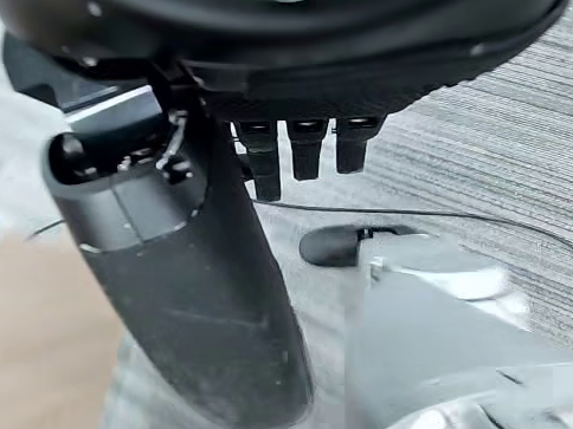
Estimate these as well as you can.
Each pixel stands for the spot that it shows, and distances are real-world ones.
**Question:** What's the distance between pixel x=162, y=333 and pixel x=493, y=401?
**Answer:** 4.0 inches.

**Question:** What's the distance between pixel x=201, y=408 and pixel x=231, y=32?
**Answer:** 4.0 inches.

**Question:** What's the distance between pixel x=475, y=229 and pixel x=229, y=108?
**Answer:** 21.7 inches.

